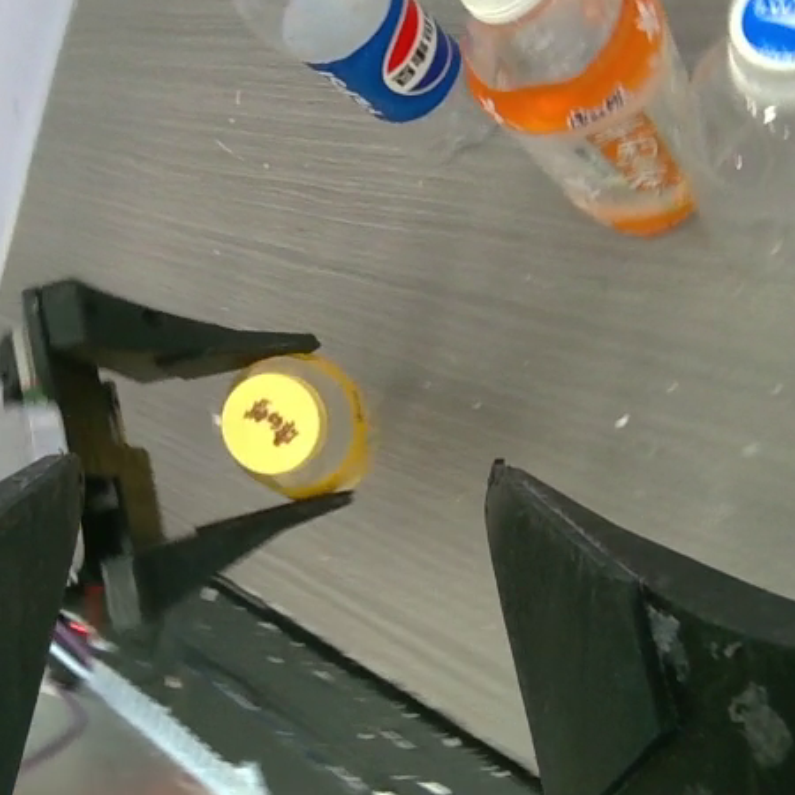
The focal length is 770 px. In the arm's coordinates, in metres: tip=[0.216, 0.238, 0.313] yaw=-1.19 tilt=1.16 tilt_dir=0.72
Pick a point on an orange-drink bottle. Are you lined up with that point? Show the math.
Orange-drink bottle: pixel (573, 57)
Spot straight below the gripper: (647, 502)
Offset right in the picture: about 0.029 m (as if seen from straight overhead; perspective puts the point's pixel left of the landing spot)
Offset up in the picture: about 0.139 m
Picture right, in the arm's axes = (cos(yaw), sin(yaw)) = (cos(-1.19), sin(-1.19)) = (0.372, -0.928)
Picture up, in the arm's axes = (-sin(yaw), cos(yaw)) = (0.928, 0.372)
Move = offset right * picture right + offset up * picture up = 0.029 * (0.372, -0.928) + 0.139 * (0.928, 0.372) = (0.140, 0.025) m
Target = tip + move = (0.216, 0.238) + (0.140, 0.025) = (0.356, 0.263) m
Distance to move = sqrt(0.140^2 + 0.025^2) = 0.142 m
Lined up (within 0.02 m)? 0.142 >= 0.02, so no
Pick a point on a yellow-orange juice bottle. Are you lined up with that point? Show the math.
Yellow-orange juice bottle: pixel (297, 428)
Spot straight below the gripper: (647, 502)
Offset right in the picture: about -0.038 m
Offset up in the picture: about 0.017 m
Picture right, in the arm's axes = (cos(yaw), sin(yaw)) = (cos(-1.19), sin(-1.19)) = (0.372, -0.928)
Picture up, in the arm's axes = (-sin(yaw), cos(yaw)) = (0.928, 0.372)
Move = offset right * picture right + offset up * picture up = -0.038 * (0.372, -0.928) + 0.017 * (0.928, 0.372) = (0.002, 0.042) m
Target = tip + move = (0.216, 0.238) + (0.002, 0.042) = (0.218, 0.280) m
Distance to move = sqrt(0.002^2 + 0.042^2) = 0.042 m
Lined up (within 0.02 m)? 0.042 >= 0.02, so no
